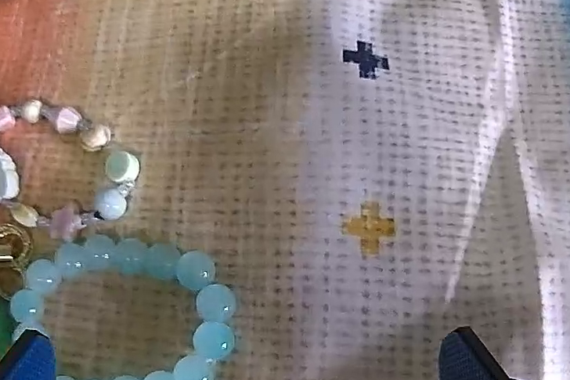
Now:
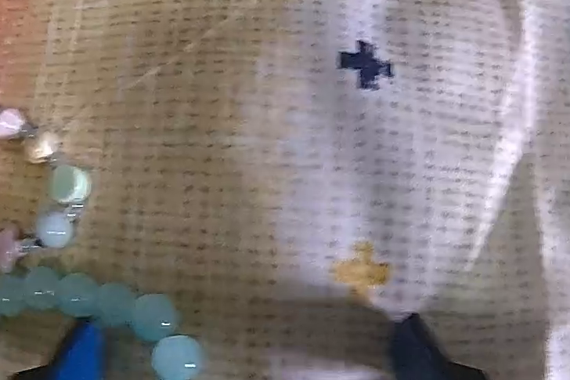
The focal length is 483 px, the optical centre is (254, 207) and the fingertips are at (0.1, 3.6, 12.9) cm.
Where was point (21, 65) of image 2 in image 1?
[74, 71]
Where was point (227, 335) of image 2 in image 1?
[256, 283]
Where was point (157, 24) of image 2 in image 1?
[193, 36]
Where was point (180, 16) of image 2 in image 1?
[212, 29]
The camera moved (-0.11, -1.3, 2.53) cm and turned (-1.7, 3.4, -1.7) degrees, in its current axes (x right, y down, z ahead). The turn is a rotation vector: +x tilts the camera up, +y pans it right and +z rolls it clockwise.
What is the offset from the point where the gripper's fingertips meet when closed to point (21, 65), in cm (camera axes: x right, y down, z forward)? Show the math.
Match in image 1: (74, 71)
Lens distortion: too large to triangulate
Depth ≈ 14.0 cm
Right of the camera ≈ -7.6 cm
Down from the camera ≈ -4.6 cm
Offset = (right, down, depth) - fingertips = (-7.6, -4.6, 14.0) - (0.1, 3.6, 12.9) = (-7.7, -8.2, 1.1) cm
Between the fingers? no
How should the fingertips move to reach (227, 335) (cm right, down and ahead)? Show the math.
Match in image 1: (256, 283)
Lens distortion: small
Without the rotation = (256, 283) rotated by (1.7, -3.4, 1.7) degrees = (225, 268)
Parallax in y = 268 - 335 = -67 px
Pixels from centre = 268 - 207 = 61 px
Depth = (focal length × move down - pixels from centre × move ahead) / parallax = (483 × (-1.3) - 61 × 2.53) / (-67) = (-627.9 - 154.33) / (-67) = -782.23 / (-67) = 11.7 cm
Right of the camera = (x - centre x) × depth / focal length = (227 - 254) × 11.7 / 483 = -0.7 cm
Down from the camera = (y - centre y) × depth / focal length = (335 - 207) × 11.7 / 483 = 3.1 cm
Offset = (right, down, depth) - fingertips = (-0.7, 3.1, 11.7) - (0.1, 3.6, 12.9) = (-0.8, -0.5, -1.2) cm
Between the fingers? yes
